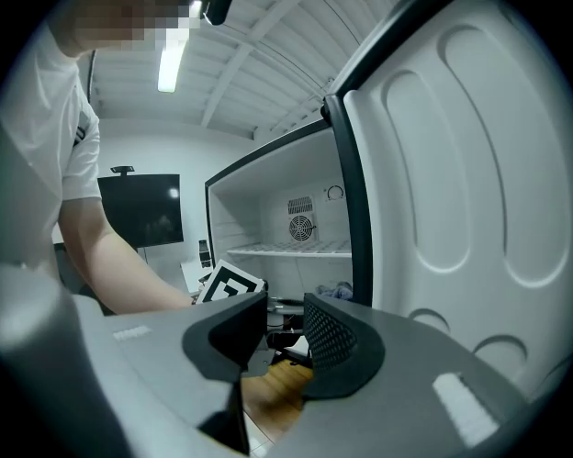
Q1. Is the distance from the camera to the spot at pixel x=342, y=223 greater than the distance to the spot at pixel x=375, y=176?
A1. Yes

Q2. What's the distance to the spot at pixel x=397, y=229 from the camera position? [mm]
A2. About 87 mm from the camera.

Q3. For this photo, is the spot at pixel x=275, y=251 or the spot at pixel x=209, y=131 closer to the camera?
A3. The spot at pixel x=275, y=251 is closer.

